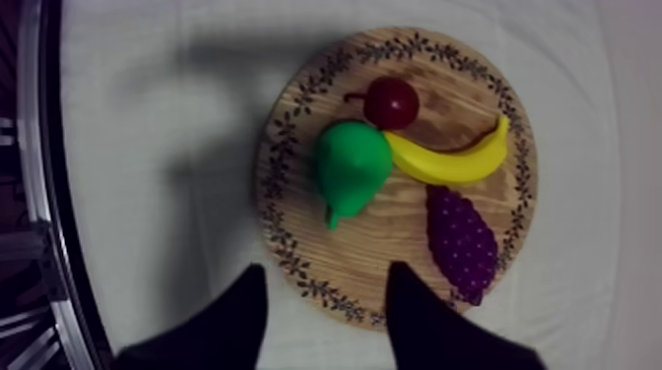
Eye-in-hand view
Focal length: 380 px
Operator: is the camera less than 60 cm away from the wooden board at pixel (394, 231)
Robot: yes
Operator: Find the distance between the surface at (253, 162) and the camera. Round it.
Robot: ~33 cm
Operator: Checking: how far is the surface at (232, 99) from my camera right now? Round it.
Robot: ~32 cm
